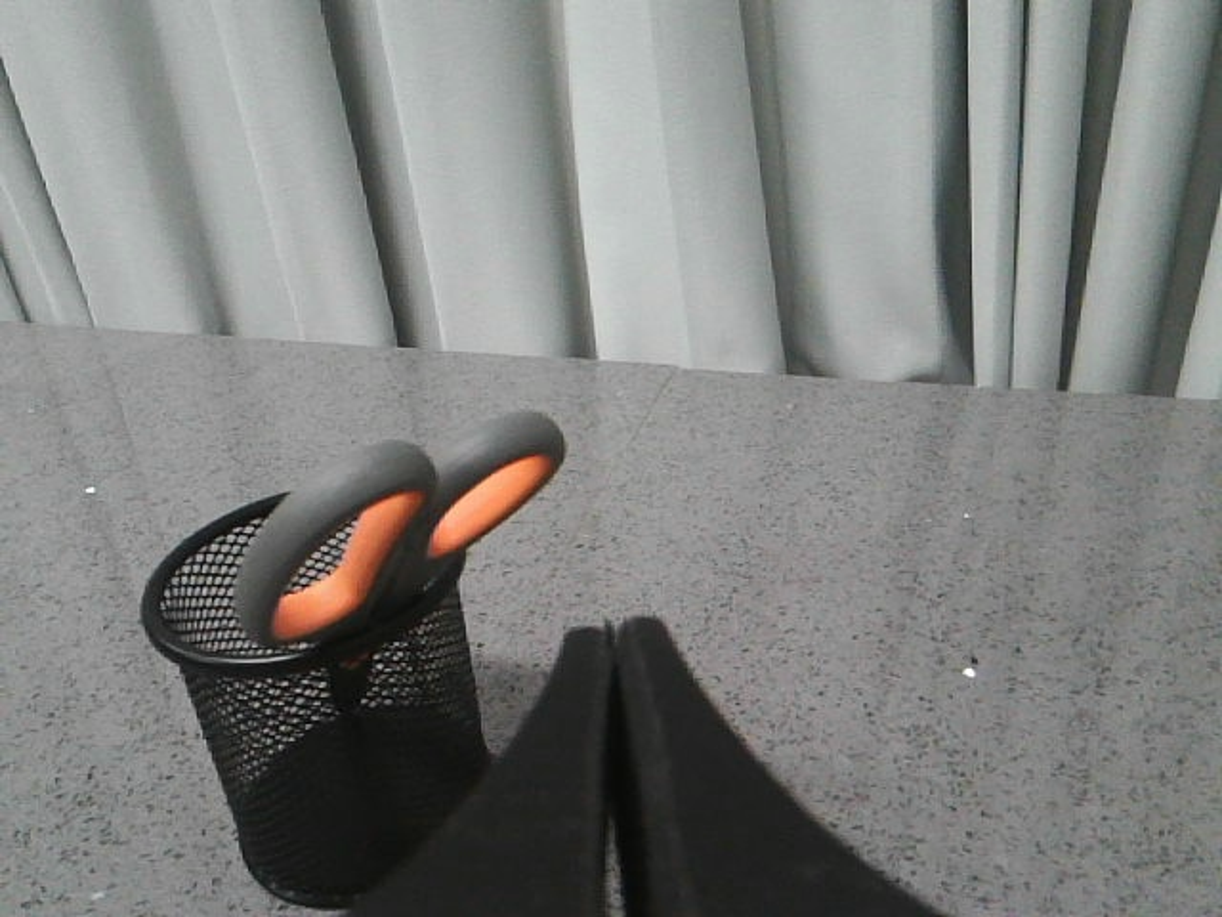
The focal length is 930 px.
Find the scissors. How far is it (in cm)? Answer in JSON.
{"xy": [422, 507], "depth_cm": 19.6}
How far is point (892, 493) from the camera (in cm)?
46.0
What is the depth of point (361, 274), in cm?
66.3
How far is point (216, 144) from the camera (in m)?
0.677
